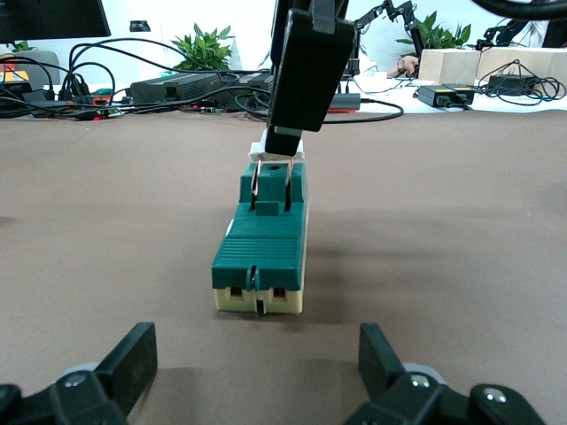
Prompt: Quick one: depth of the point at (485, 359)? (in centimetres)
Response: 14.4 centimetres

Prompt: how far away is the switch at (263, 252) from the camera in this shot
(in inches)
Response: 6.8 inches

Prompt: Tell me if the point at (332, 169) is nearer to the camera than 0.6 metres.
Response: yep

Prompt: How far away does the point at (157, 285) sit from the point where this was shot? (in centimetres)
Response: 19.7 centimetres

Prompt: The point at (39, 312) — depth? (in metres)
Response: 0.179 metres

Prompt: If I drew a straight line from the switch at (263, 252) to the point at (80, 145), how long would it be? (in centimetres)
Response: 44.0 centimetres

